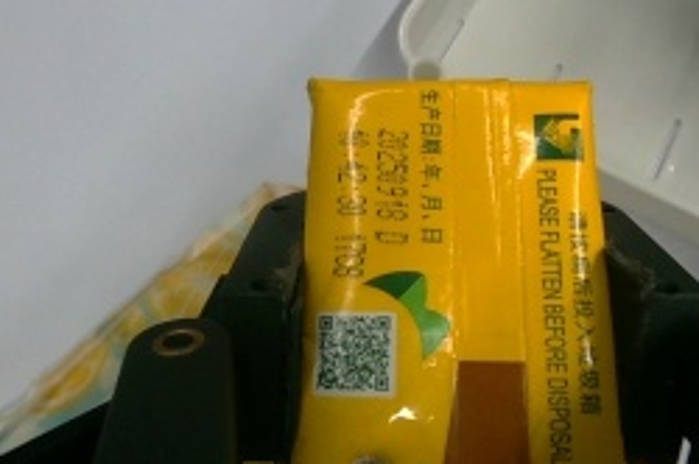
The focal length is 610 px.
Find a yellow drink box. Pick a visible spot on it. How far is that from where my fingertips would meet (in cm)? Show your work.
Where the fingertips would meet: pixel (435, 241), depth ≈ 11.4 cm
Yellow drink box: pixel (459, 440), depth ≈ 7.4 cm
Ahead = object depth - fingertip depth = 7.4 - 11.4 = -4.0 cm
Right of the fingertips ≈ 0.0 cm
Down from the fingertips ≈ 2.2 cm
Distance = sqrt(ahead^2 + right^2 + down^2) = sqrt((-4.0)^2 + 0.0^2 + 2.2^2) = 4.6 cm
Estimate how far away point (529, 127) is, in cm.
8.7
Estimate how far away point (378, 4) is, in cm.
32.6
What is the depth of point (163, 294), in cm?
25.7
